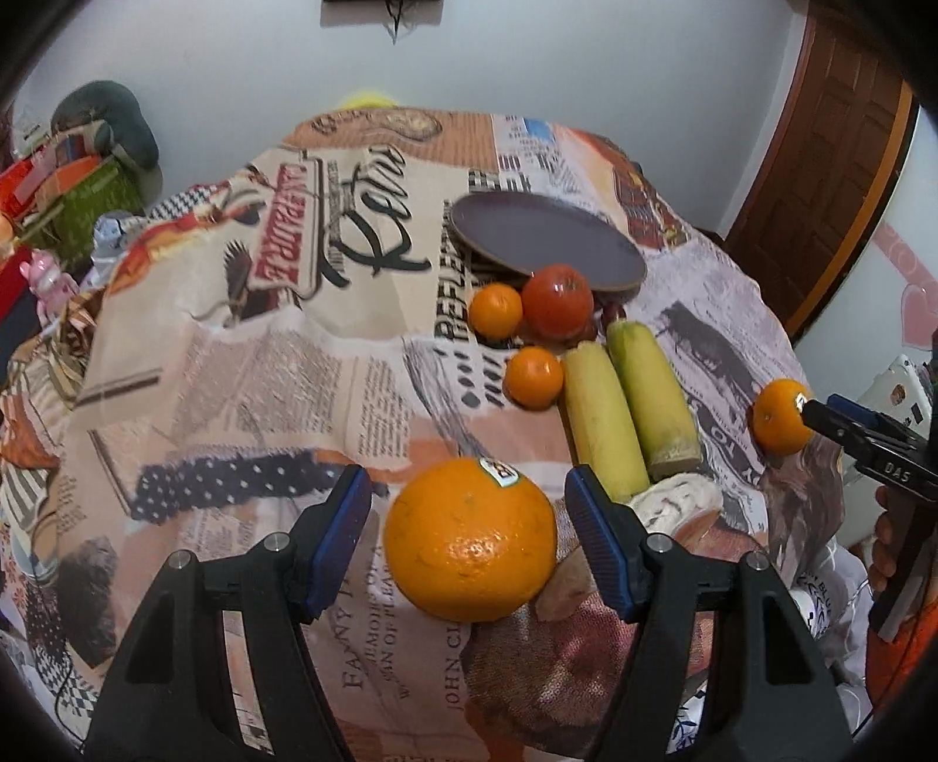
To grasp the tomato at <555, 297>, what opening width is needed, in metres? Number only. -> 0.05
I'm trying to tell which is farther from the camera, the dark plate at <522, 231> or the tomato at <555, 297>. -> dark plate
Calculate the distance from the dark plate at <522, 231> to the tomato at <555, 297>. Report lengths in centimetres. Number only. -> 15
